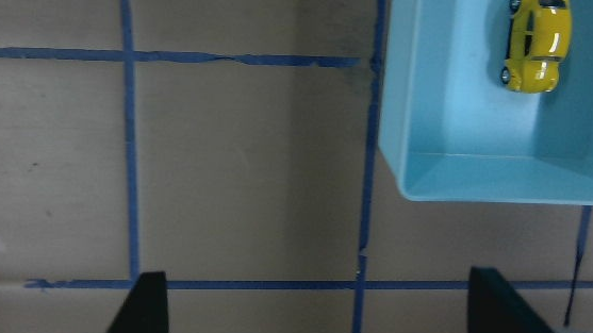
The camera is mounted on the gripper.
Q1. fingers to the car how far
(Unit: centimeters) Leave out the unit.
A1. 38.6

